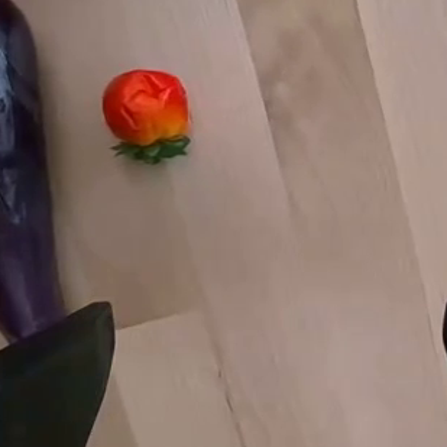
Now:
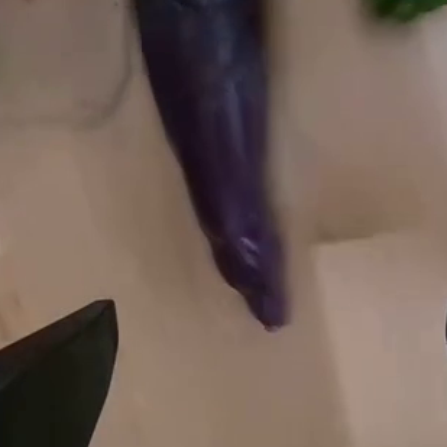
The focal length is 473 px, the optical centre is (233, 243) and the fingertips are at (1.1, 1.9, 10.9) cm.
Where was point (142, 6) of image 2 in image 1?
out of view
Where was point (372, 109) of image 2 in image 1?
[139, 228]
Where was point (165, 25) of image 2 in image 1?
out of view
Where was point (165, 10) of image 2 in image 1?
out of view
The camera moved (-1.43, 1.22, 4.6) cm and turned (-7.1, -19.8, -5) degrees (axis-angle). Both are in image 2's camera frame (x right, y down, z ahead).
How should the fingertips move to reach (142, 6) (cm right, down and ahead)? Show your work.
Match in image 1: out of view, so can't triangulate
Depth by eye ~ 14.3 cm
Right of the camera = (x - centre x) * depth / focal length = (142 - 233) * 14.3 / 473 = -2.8 cm
Down from the camera = (y - centre y) * depth / focal length = (6 - 243) * 14.3 / 473 = -7.2 cm
Offset = (right, down, depth) - fingertips = (-2.8, -7.2, 14.3) - (1.1, 1.9, 10.9) = (-3.9, -9.1, 3.4) cm
Would the fingertips close on that exact spot? no
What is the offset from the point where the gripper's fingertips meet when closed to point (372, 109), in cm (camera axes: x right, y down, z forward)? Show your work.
Match in image 1: (139, 228)
Lens distortion: small
Without the rotation = (139, 228) rotated by (7.1, 19.8, 5) degrees = (308, 168)
Disparity in x = 308 - 372 = -64 px
Pixels from centre = 308 - 233 = 75 px
Depth = (focal length * move right - pixels from centre * move ahead) / disparity = (473 * (-1.43) - 75 * 4.6) / (-64) = (-676.39 - 345) / (-64) = -1021.39 / (-64) = 16.0 cm
Right of the camera = (x - centre x) * depth / focal length = (372 - 233) * 16.0 / 473 = 4.7 cm
Down from the camera = (y - centre y) * depth / focal length = (109 - 243) * 16.0 / 473 = -4.5 cm
Offset = (right, down, depth) - fingertips = (4.7, -4.5, 16.0) - (1.1, 1.9, 10.9) = (3.6, -6.4, 5.1) cm
Would the fingertips close on that exact spot? no
